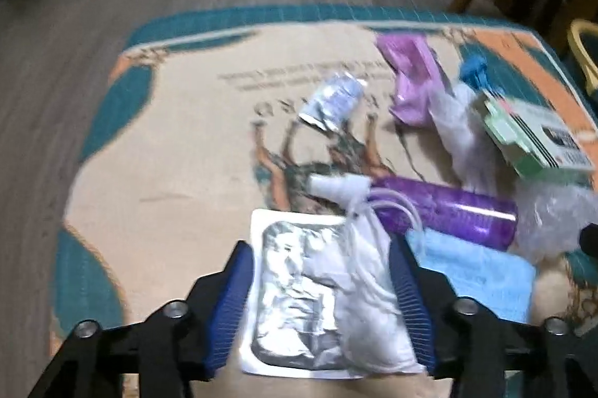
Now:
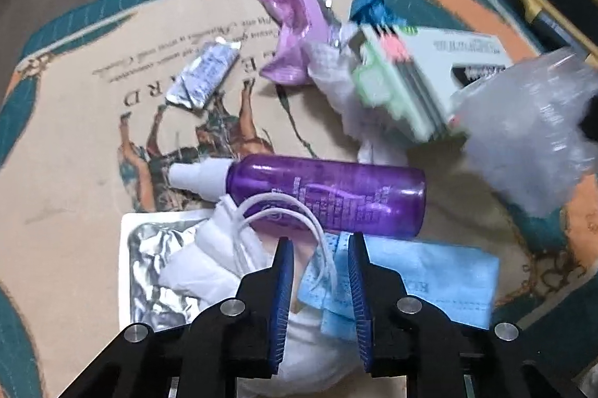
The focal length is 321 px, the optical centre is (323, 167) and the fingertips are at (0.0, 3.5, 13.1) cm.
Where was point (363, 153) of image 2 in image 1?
[467, 189]
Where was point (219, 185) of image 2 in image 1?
[360, 199]
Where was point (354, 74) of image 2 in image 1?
[483, 121]
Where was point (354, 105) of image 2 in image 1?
[469, 148]
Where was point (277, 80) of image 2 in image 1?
[403, 119]
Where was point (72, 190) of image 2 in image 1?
[199, 180]
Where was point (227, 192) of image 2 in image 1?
[367, 205]
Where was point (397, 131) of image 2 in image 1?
[494, 174]
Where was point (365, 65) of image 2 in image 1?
[493, 116]
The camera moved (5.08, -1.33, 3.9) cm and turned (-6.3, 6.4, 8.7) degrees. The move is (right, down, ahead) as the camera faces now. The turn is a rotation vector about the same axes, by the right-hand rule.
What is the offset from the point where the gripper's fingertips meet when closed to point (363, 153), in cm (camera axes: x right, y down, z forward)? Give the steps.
Same point in image 1: (467, 189)
Lens distortion: too large to triangulate
Depth by eye ≈ 16.7 cm
Right of the camera = (x - centre x) * depth / focal length = (363 - 323) * 16.7 / 321 = 2.1 cm
Down from the camera = (y - centre y) * depth / focal length = (153 - 167) * 16.7 / 321 = -0.7 cm
From the fingertips = (right, down, depth) - fingertips = (2.1, -0.7, 16.7) - (0.0, 3.5, 13.1) = (2.1, -4.2, 3.6) cm
Between the fingers? no
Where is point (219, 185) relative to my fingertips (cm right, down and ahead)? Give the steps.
Same point in image 1: (360, 199)
Lens distortion: small
With the camera's turn undone = (360, 199) rotated by (6.3, -6.4, -8.7) degrees = (326, 160)
Shift in x = 326 - 219 = 107 px
Pixels from centre = 326 - 323 = 3 px
Depth = (focal length * move right - pixels from centre * move ahead) / shift = (321 * 5.08 - 3 * 3.9) / 107 = (1630.68 - 11.7) / 107 = 1618.98 / 107 = 15.1 cm
Right of the camera ≈ -5.1 cm
Down from the camera ≈ 0.9 cm
From the fingertips = (right, down, depth) - fingertips = (-5.1, 0.9, 15.1) - (0.0, 3.5, 13.1) = (-5.1, -2.6, 2.0) cm
Between the fingers? no
